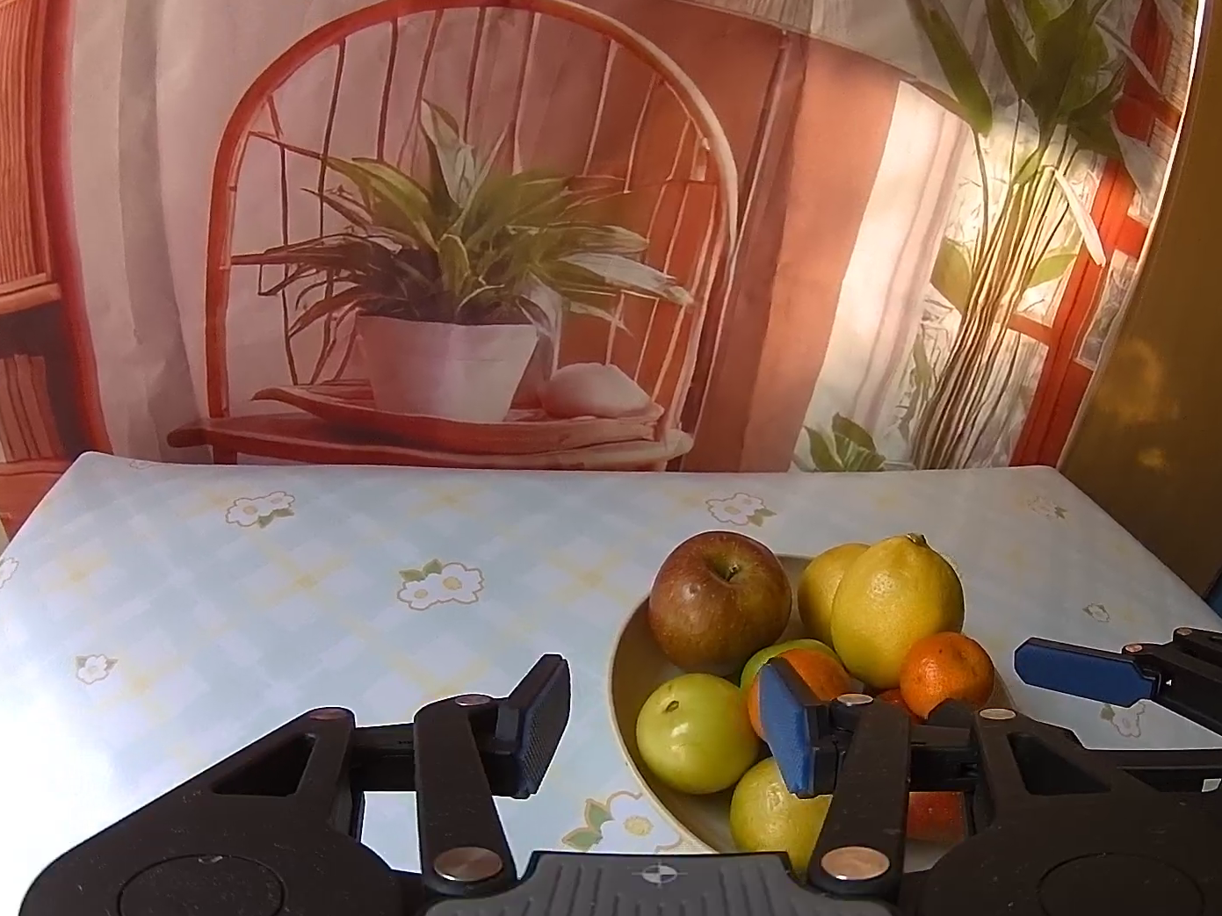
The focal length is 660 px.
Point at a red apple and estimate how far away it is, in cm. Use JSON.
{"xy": [719, 596], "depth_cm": 26.9}
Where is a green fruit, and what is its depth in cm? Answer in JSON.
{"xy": [696, 739], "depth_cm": 22.4}
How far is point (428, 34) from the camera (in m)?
0.328
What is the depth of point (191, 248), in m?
0.365
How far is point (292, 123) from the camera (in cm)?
33.7
